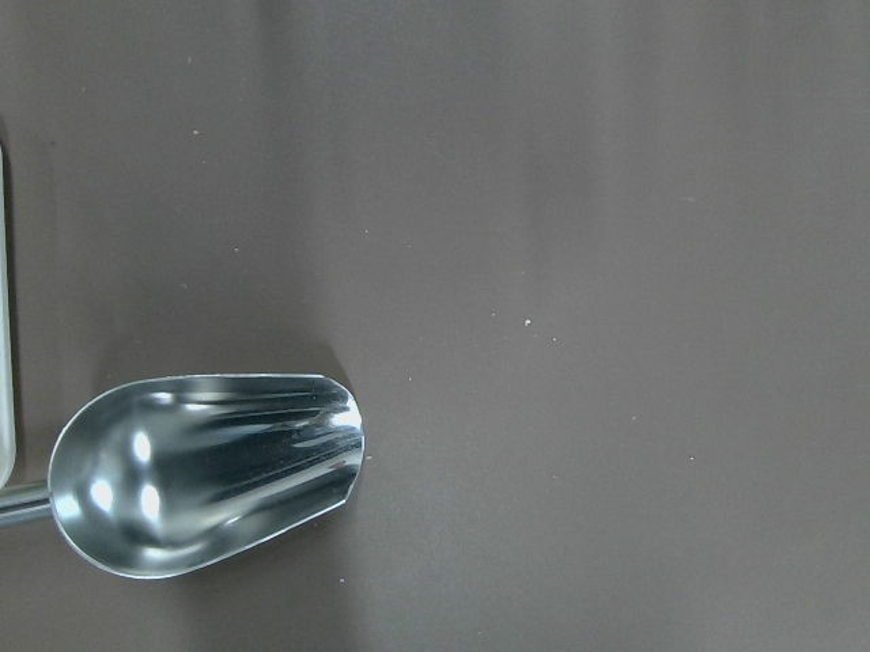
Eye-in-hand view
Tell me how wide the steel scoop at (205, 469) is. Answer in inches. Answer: I'd put it at 3.7 in.
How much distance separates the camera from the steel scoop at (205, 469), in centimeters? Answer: About 31.4 cm from the camera.
